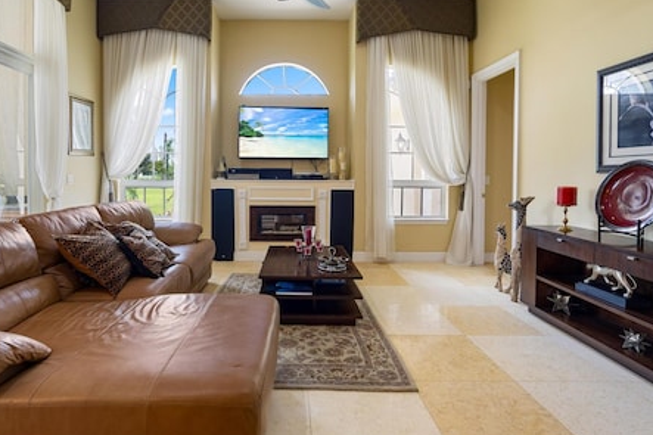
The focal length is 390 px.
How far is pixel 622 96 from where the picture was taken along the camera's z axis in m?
2.85

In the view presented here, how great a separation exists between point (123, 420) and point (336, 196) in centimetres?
395

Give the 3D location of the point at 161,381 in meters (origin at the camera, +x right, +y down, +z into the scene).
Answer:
(-0.56, 0.54, 1.32)

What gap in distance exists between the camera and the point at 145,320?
1899 mm

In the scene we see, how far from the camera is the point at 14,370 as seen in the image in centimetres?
132

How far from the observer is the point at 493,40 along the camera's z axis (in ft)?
14.7

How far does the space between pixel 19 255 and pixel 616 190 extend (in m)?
3.68

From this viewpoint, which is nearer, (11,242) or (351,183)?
(11,242)

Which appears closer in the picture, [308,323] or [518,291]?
[308,323]

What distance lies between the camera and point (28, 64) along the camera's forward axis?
3.20 metres

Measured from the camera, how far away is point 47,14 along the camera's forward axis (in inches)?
126

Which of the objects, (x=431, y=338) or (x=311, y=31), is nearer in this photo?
(x=431, y=338)

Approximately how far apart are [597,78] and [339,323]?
8.64 ft

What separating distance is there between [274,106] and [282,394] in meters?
3.89

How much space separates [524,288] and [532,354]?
0.93 metres

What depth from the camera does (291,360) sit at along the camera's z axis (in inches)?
98.0

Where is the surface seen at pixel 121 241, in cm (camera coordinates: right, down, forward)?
(-141, 16, 258)

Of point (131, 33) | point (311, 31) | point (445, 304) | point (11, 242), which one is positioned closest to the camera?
point (11, 242)

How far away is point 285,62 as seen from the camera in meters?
5.22

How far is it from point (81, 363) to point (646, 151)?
11.0 ft

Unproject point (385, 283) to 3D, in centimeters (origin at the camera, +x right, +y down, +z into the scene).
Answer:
(58, 66, 422)

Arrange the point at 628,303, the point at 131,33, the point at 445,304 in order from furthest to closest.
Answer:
1. the point at 131,33
2. the point at 445,304
3. the point at 628,303

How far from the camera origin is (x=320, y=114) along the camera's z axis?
17.0ft
